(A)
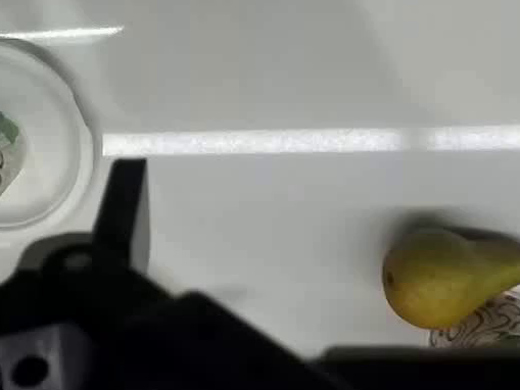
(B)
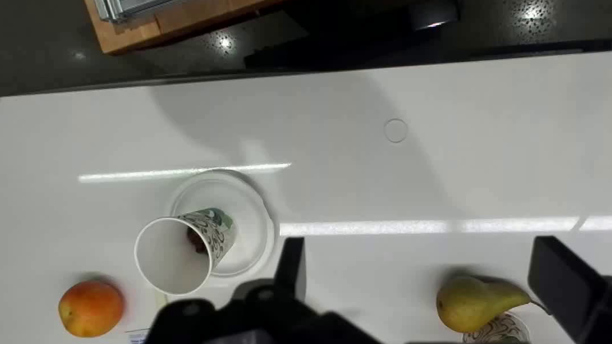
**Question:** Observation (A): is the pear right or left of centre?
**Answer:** right

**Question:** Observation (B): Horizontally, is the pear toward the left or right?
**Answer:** right

